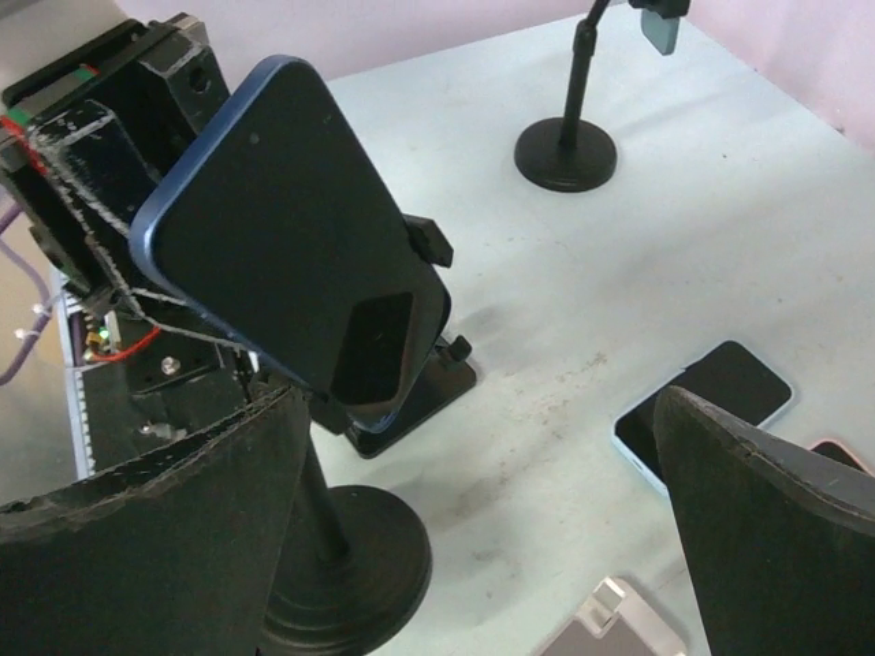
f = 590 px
- how far ahead along the gripper direction is the blue phone at (268,231)
Tell me briefly.
- Close to 0.046 meters.
- Which way is the blue phone at (268,231) from the fingertips, left or right, and how far? Tell me briefly.
- 0.059 meters to the left, roughly.
